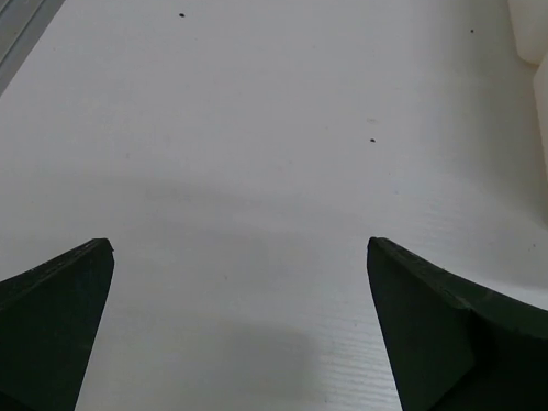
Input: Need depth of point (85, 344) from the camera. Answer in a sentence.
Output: The range from the camera to point (85, 344) is 12.2 cm.
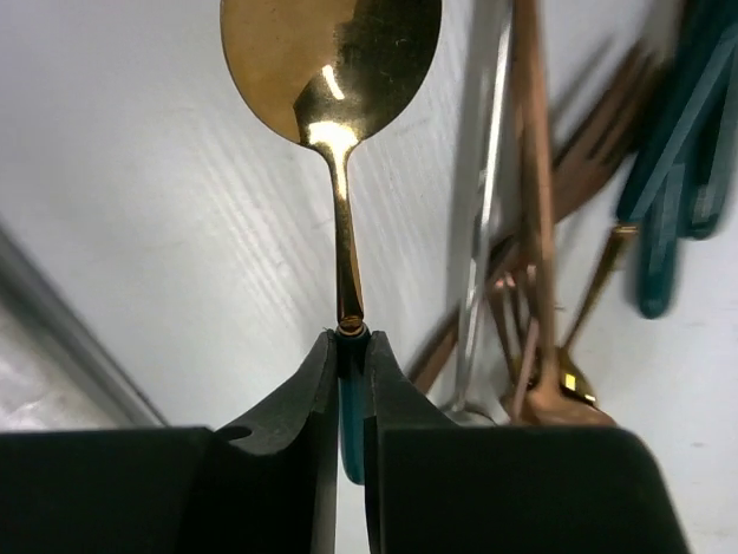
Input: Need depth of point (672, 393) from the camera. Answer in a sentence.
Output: The range from the camera to point (672, 393) is 21.4 cm.
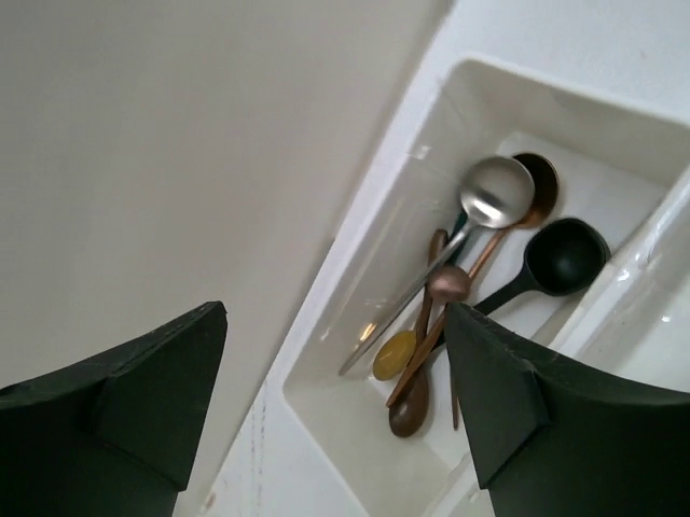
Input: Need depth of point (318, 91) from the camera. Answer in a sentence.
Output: The range from the camera to point (318, 91) is 32.7 cm.
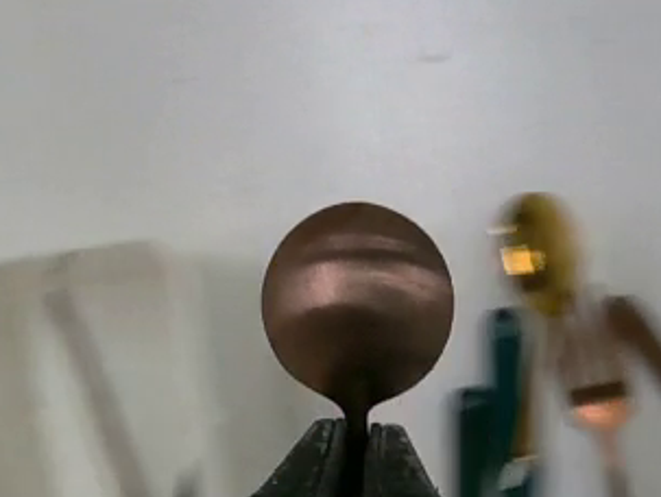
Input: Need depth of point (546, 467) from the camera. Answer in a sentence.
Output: The range from the camera to point (546, 467) is 33.2 cm.
